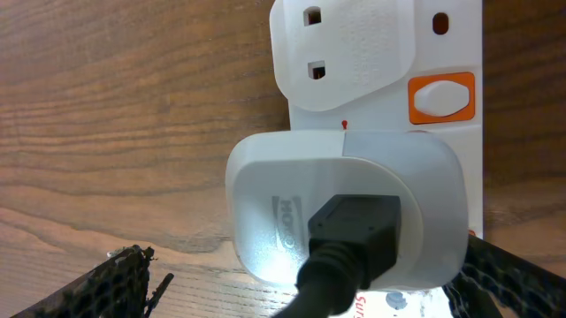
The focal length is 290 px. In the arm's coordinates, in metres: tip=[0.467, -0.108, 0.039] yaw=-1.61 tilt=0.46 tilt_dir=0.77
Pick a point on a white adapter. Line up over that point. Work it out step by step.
White adapter: at (378, 57)
Spot straight below the gripper: (279, 262)
Error right in the picture ≈ 0.027 m
Error up in the picture ≈ 0.067 m
Picture right, in the arm's axes = (cos(yaw), sin(yaw)) = (cos(-1.61), sin(-1.61)) = (-0.039, -0.999)
Picture up, in the arm's axes = (-sin(yaw), cos(yaw)) = (0.999, -0.039)
Move = error right × picture right + error up × picture up = 0.027 × (-0.039, -0.999) + 0.067 × (0.999, -0.039) = (0.066, -0.030) m
Goal = tip + move = (0.467, -0.108) + (0.066, -0.030) = (0.533, -0.138) m
Length of the move = √(0.066² + (-0.030)²) = 0.072 m
Lined up to begin with (within 0.02 m)? 0.072 ≥ 0.02, so no
